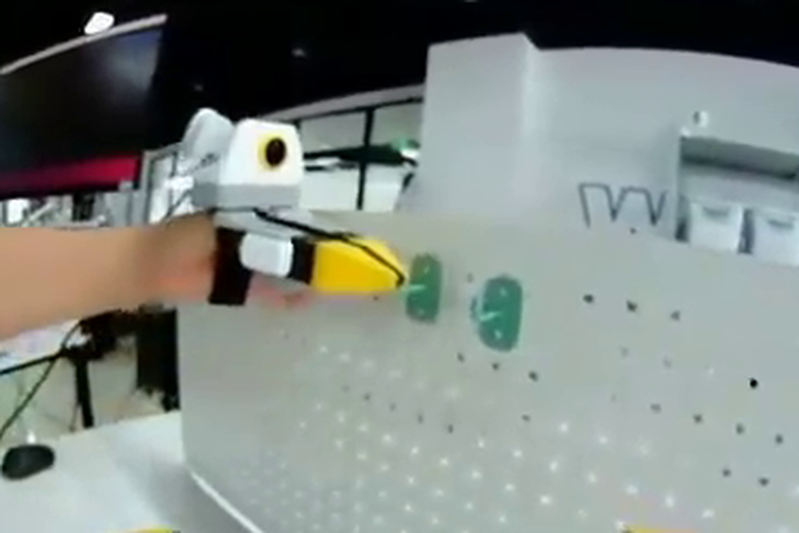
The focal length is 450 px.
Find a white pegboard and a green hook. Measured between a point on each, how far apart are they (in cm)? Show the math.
White pegboard: pixel (564, 485), depth ≈ 25.3 cm
Green hook: pixel (423, 287), depth ≈ 29.8 cm
Offset in the image plane ≈ 15.0 cm
Depth offset = 29.8 - 25.3 = 4.5 cm
Distance = √(offset in the image plane² + depth offset²) = √(15.0² + 4.5²) = 15.7 cm
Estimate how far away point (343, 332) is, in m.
0.356
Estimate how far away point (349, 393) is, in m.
0.359
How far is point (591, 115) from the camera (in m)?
2.366
